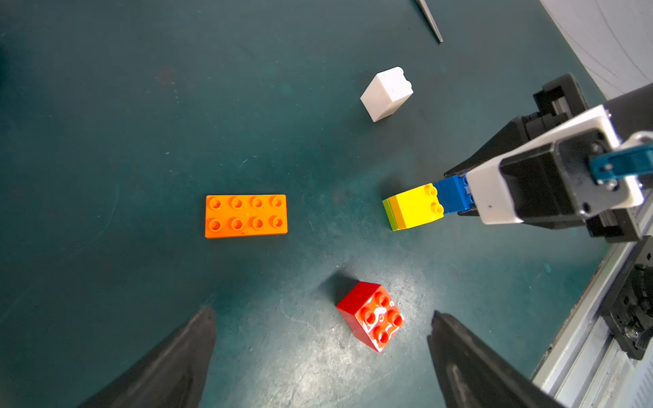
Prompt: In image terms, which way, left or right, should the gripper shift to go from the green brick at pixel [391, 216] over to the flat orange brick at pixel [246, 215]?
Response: Left.

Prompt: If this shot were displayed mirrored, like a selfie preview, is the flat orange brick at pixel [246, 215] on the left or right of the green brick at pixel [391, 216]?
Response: Right.

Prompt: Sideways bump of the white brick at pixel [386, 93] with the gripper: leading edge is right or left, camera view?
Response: Right.

